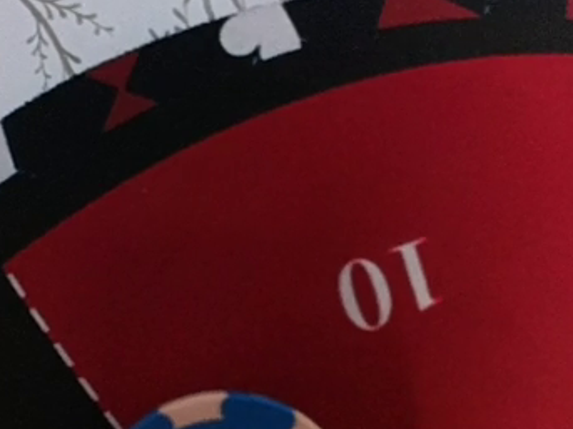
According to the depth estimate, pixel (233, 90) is 103mm from the camera.
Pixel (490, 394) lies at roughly 106mm from the camera.
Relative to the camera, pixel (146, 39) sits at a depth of 104mm.
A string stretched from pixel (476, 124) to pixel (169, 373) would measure 76mm.
